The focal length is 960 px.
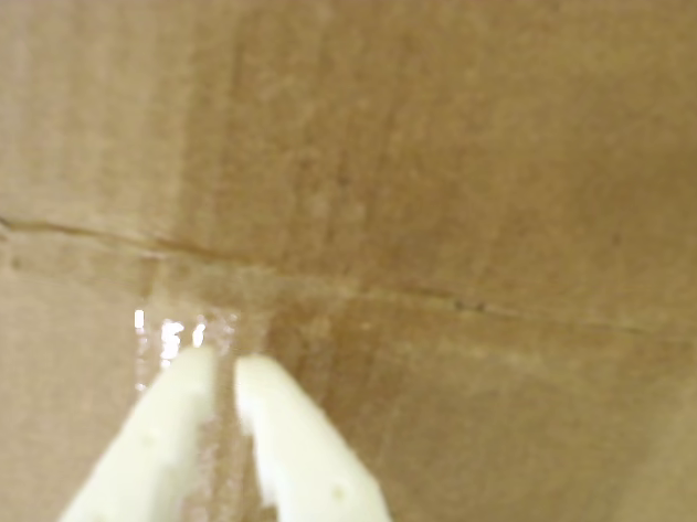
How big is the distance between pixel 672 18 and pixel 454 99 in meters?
0.02

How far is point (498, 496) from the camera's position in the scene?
0.11m

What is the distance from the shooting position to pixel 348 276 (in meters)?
0.10

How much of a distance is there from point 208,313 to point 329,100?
25 mm

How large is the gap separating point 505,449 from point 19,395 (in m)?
0.05

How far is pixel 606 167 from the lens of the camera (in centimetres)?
9.3

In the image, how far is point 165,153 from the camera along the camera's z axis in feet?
0.29

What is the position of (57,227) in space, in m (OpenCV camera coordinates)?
(-0.028, -0.003, 0.091)

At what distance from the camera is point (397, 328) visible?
9.8 centimetres

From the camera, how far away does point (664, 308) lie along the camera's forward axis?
0.10 meters

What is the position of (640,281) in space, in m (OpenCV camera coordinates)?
(0.030, 0.002, 0.099)

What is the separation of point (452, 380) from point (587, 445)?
0.02 meters

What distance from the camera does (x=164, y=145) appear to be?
0.291 feet

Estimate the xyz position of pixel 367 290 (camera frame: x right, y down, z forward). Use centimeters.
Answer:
(0.2, 0.3, 9.6)

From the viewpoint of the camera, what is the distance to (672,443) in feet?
0.35

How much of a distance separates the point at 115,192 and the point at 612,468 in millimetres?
62

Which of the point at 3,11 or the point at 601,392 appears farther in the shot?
the point at 601,392

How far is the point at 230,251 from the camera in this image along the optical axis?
0.09 m
